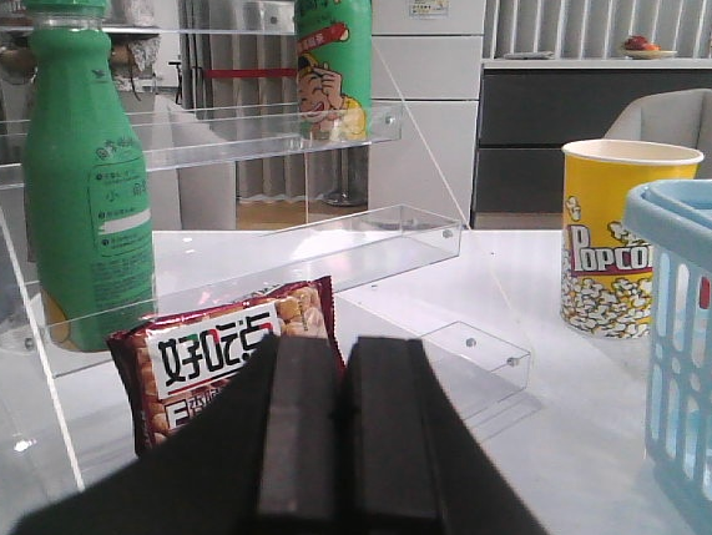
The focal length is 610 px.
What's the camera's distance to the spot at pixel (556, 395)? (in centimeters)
50.8 cm
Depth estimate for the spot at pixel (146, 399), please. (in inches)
12.9 in
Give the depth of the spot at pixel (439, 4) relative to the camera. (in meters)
3.122 m
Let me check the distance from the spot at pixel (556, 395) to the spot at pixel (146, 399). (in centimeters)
33.0 cm
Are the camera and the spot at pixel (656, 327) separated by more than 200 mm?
yes
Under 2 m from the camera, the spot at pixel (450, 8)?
no
